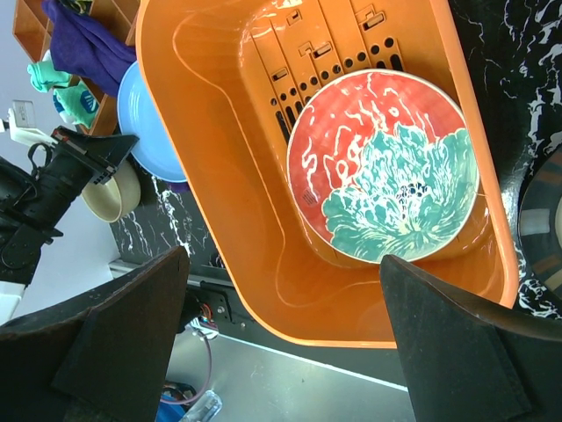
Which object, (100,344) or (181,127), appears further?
(181,127)

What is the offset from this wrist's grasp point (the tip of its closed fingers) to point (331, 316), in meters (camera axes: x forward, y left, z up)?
(0.240, -0.055, -0.095)

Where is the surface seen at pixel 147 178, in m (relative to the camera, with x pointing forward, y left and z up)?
(0.682, 0.272, 0.073)

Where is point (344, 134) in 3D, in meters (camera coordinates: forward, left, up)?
(0.398, -0.070, 0.092)

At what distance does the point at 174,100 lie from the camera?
37.6 cm

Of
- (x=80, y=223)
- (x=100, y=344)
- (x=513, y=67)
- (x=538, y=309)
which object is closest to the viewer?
(x=100, y=344)

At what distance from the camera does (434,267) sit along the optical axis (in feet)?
1.28

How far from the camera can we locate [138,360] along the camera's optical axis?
0.10 metres

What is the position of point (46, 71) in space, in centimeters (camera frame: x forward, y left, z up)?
(59.6, 41.7, 25.1)

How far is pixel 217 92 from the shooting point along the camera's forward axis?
1.408 ft

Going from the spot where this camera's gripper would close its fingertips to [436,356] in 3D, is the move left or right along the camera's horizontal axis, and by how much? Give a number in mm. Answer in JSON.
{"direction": "right", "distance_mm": 43}

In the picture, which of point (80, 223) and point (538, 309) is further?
point (80, 223)

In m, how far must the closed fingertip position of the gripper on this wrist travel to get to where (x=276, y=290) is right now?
0.29

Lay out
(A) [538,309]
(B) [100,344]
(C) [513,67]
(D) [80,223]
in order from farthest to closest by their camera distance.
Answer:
(D) [80,223]
(A) [538,309]
(C) [513,67]
(B) [100,344]

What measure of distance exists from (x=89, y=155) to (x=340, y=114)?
1.259 feet

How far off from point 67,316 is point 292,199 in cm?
41.9

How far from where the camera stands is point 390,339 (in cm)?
31.2

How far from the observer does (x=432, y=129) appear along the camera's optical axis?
34.3 cm

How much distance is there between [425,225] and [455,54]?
0.21 m

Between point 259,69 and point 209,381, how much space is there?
72.7 cm

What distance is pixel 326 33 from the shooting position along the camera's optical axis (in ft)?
1.26

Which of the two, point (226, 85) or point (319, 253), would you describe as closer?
point (226, 85)

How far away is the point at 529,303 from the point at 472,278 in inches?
5.32

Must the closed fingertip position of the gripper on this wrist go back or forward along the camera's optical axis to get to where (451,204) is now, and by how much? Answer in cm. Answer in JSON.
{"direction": "forward", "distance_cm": 20.2}

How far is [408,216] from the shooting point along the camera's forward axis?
1.273ft

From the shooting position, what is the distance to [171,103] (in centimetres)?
37.3

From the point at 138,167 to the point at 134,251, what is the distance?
0.23m
